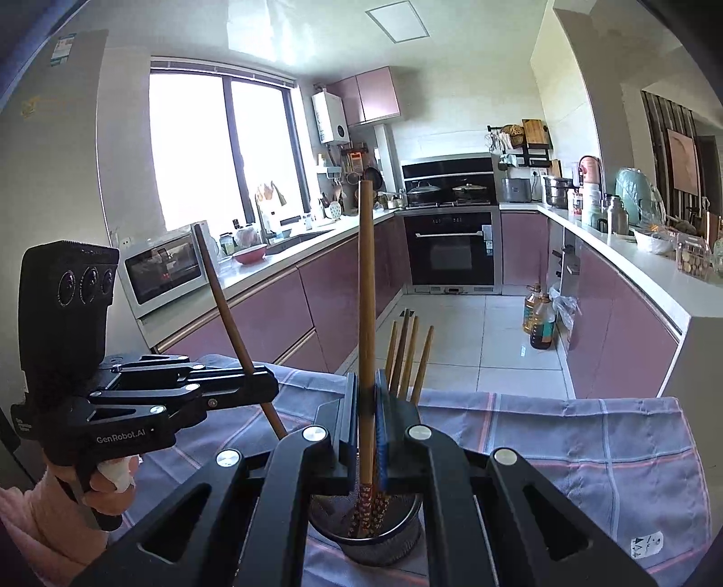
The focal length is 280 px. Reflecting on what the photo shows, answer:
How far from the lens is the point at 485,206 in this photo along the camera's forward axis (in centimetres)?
196.6

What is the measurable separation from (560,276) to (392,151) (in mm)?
2050

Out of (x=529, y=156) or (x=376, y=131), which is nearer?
(x=529, y=156)

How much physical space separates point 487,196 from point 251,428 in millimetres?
2470

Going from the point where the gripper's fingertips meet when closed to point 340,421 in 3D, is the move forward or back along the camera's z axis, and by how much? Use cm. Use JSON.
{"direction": "back", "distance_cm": 4.2}

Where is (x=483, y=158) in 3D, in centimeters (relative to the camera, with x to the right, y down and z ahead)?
(111.6, -143.6, 212.7)

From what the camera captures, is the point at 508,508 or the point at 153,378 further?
the point at 153,378

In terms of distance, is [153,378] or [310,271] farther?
[310,271]

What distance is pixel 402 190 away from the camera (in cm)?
265.2

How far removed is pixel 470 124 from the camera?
210.2cm

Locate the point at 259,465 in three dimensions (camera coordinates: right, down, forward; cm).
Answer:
(-3.2, 4.6, 7.1)

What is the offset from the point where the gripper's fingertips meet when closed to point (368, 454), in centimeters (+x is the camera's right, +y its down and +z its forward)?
(0.1, 2.6, -1.8)

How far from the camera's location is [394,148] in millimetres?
2524

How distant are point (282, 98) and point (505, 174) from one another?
2205 millimetres

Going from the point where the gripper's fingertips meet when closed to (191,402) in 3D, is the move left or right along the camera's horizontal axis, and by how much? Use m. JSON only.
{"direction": "left", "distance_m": 0.085}

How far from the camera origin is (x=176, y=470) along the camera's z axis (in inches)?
11.52

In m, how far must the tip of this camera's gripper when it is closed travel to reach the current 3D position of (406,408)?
0.037

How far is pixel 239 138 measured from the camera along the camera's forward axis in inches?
61.94

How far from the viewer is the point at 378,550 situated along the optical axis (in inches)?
6.09

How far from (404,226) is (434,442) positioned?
2.419m

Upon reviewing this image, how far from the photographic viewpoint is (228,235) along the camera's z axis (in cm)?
148.6

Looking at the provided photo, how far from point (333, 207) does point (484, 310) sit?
155.1 centimetres

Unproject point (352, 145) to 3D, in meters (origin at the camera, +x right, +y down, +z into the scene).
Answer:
(-0.123, -1.753, 2.527)

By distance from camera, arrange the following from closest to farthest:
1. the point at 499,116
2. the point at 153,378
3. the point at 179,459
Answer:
1. the point at 153,378
2. the point at 179,459
3. the point at 499,116

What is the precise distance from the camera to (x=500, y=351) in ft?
5.184

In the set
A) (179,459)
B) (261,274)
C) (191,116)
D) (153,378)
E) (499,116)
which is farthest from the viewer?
(499,116)

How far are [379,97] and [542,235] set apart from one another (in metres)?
1.951
